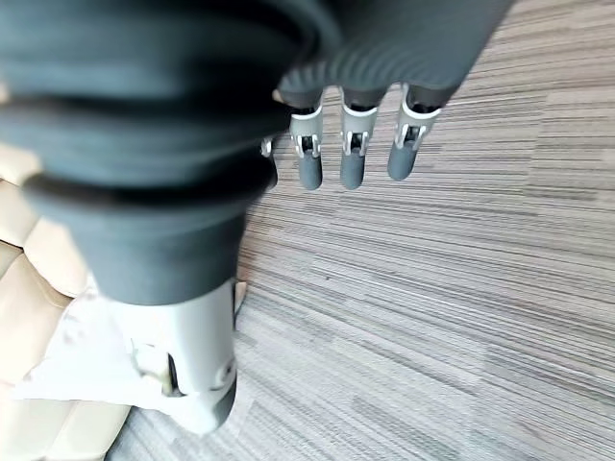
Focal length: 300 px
<question>How much distance separates the camera from point (410, 140)?</question>
<answer>about 15.2 cm</answer>
<question>Is it the case that point (358, 69) lies farther from the camera than point (408, 322)? Return a boolean.</question>
<answer>false</answer>
<question>Quick one: depth of point (484, 404)?</question>
<answer>about 50.9 cm</answer>
<question>Compare point (158, 342) with point (479, 306): which one is closer to the camera?</question>
<answer>point (158, 342)</answer>
<question>depth of point (517, 430)</question>
<answer>about 47.2 cm</answer>
<question>Using depth, how far is point (358, 69) from point (410, 140)?</question>
<answer>about 10.0 cm</answer>
